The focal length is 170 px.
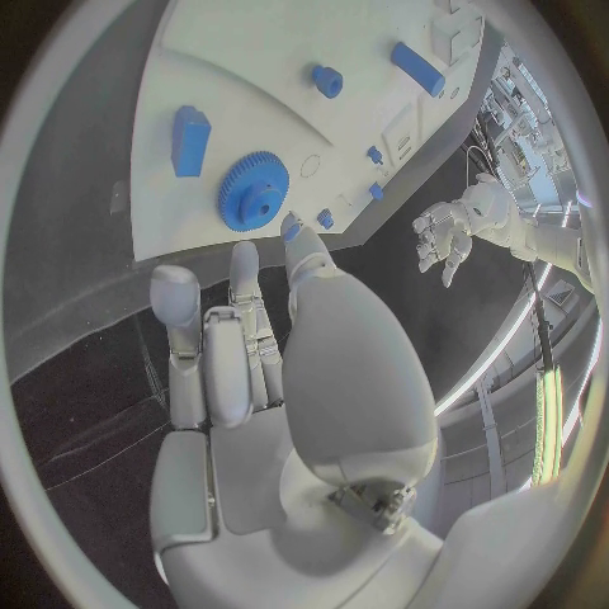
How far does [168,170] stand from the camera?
0.071m

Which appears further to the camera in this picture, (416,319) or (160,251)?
(416,319)

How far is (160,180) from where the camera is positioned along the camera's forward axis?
0.072 metres

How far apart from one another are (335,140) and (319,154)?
25 millimetres

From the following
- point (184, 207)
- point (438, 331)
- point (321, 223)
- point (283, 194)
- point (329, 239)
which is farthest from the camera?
point (438, 331)

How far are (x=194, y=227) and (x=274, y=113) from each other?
0.304ft

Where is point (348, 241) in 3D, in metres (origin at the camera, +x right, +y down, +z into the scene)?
(0.151, -0.154, 0.504)

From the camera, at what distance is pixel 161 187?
7.5cm

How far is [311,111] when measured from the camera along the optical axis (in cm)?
8.4

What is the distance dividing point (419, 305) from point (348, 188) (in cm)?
92.8

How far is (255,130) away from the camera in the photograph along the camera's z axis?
3.45 inches

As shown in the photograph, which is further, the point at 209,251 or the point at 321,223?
the point at 321,223

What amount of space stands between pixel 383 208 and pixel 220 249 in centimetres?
47.7

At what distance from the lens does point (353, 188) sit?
9.45 inches

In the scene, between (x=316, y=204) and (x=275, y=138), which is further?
(x=316, y=204)

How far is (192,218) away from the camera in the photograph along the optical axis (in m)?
0.112

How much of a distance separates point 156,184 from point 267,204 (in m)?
0.080

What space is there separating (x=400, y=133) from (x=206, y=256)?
0.892ft

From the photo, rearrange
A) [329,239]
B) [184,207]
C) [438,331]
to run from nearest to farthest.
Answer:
[184,207]
[329,239]
[438,331]

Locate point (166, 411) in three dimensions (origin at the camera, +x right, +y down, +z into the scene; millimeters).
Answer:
(-486, 317, 472)

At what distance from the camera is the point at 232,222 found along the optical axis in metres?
0.127

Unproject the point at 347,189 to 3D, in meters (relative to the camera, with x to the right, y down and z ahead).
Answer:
(0.072, -0.139, 0.233)

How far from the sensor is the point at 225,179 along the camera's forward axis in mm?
104
